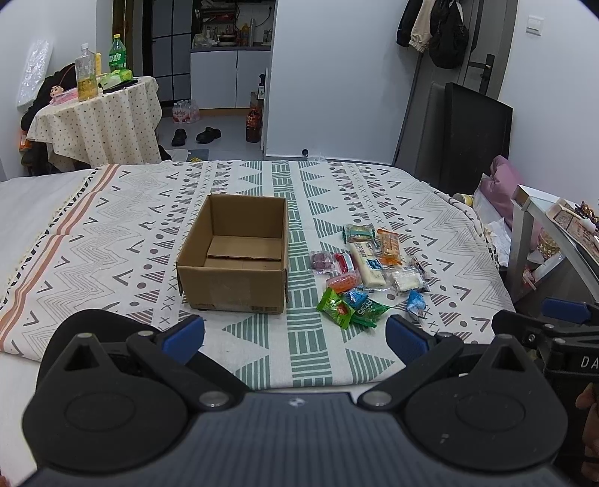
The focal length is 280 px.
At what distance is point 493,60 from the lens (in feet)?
2.542

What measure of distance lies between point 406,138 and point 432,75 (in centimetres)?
49.9

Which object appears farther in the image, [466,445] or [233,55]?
[233,55]

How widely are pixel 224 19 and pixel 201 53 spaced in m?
0.628

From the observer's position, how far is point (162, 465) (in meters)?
0.036

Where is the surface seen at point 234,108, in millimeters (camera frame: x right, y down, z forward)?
(-632, -1482, 2603)

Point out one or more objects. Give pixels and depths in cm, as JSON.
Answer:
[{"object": "black panel", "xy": [476, 142], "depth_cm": 79.1}, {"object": "long white bar", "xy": [367, 264], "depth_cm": 50.3}, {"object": "empty brown cardboard box", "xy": [234, 258], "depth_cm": 51.2}, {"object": "patterned cloth", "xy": [112, 232], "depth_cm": 54.9}, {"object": "round table", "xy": [100, 116], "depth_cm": 74.1}]

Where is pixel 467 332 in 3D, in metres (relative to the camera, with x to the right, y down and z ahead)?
(0.306, 0.145, 0.410)

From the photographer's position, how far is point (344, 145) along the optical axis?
5.864 ft

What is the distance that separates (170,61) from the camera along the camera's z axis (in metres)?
2.495

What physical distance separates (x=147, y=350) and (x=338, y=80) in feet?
5.874

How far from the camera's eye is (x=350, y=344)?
0.406m

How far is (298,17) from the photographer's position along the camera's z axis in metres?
1.178

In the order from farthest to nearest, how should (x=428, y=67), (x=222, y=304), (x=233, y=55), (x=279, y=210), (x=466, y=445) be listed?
(x=233, y=55)
(x=428, y=67)
(x=279, y=210)
(x=222, y=304)
(x=466, y=445)

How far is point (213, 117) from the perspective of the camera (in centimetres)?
255.2

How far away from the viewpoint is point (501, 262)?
2.059 feet

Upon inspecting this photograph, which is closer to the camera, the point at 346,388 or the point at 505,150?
the point at 346,388

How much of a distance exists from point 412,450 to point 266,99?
1.868 meters
